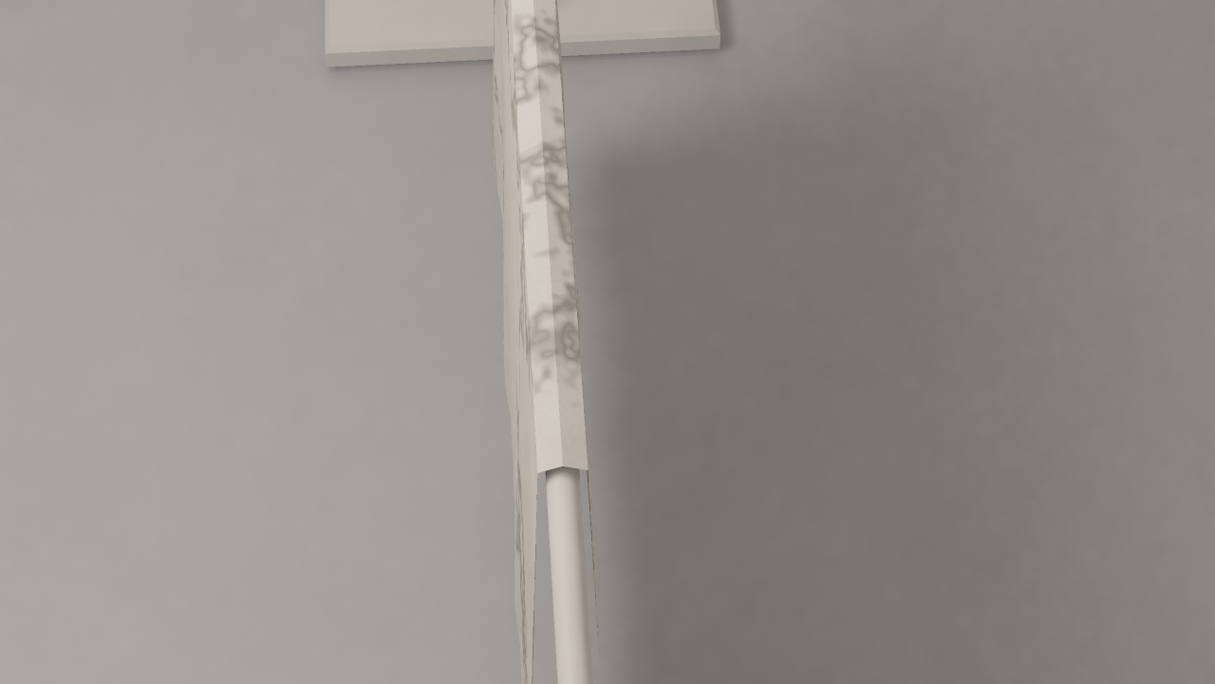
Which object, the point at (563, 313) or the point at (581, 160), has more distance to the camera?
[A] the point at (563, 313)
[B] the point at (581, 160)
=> [B] the point at (581, 160)
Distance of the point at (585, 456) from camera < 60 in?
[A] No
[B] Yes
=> [B] Yes
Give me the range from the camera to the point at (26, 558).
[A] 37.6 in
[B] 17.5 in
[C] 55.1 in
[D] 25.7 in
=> [A] 37.6 in
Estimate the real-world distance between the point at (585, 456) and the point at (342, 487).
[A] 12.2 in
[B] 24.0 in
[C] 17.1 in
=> [A] 12.2 in
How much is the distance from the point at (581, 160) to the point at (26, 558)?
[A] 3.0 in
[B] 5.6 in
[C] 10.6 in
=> [C] 10.6 in
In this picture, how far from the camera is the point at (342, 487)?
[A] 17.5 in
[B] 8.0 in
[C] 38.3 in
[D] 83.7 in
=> [C] 38.3 in
